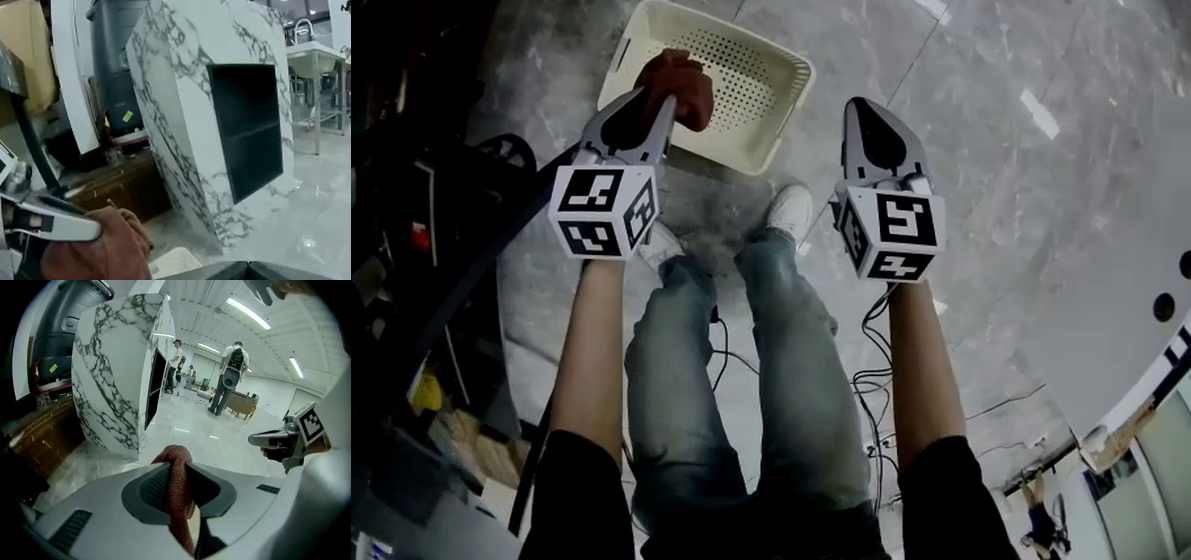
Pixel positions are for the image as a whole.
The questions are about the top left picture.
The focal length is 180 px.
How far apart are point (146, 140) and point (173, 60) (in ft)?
2.404

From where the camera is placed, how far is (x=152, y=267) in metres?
0.425

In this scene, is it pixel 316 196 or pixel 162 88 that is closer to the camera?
pixel 162 88

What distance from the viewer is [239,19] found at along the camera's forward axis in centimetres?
46.6

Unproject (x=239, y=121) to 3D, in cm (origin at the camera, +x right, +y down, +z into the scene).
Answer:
(18.0, -5.9, 50.0)

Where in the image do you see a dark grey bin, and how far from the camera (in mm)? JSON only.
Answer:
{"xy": [111, 43], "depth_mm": 1062}

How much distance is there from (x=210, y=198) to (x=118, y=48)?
1.007 meters

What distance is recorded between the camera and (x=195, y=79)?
1.444 feet

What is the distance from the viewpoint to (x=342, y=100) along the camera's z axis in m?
1.204

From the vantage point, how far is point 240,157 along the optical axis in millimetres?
513

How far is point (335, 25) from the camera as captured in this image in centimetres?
288.2

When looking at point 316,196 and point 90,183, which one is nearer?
point 316,196

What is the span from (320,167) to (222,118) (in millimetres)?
849

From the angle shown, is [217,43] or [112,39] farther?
[112,39]

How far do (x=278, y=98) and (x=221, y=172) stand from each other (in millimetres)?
340

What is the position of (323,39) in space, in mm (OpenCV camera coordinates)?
(4086, -3399, 3971)

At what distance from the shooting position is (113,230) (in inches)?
9.22

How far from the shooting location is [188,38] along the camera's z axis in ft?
1.382
